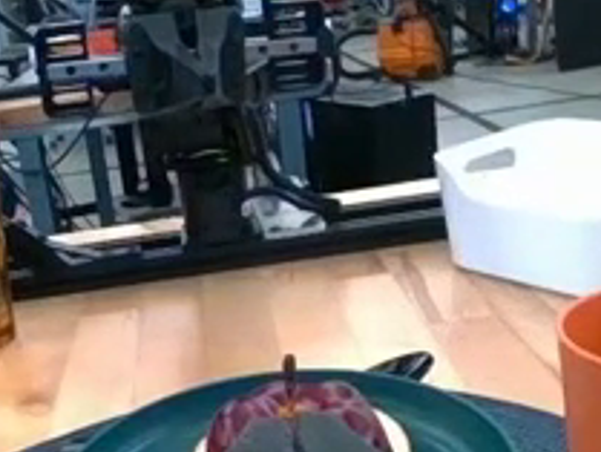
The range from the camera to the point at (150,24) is 58.0 centimeters.
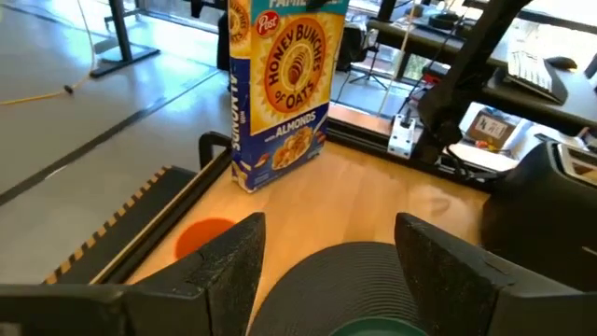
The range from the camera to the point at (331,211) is 53.7 centimeters.
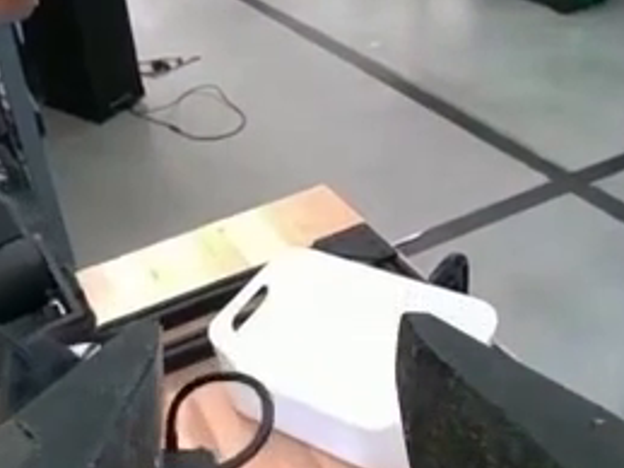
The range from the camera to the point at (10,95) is 182.8 centimeters.
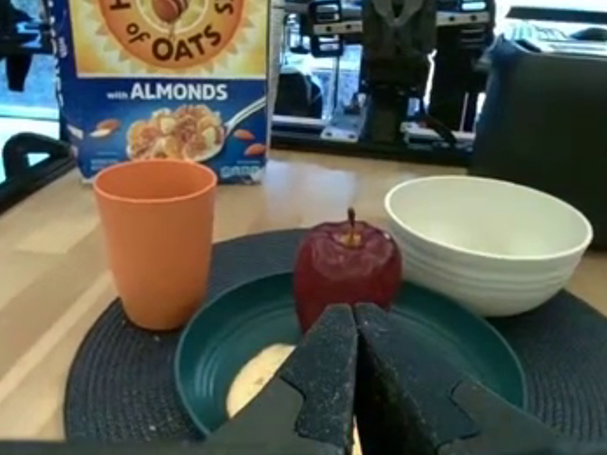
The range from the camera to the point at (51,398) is 33.9 centimeters.
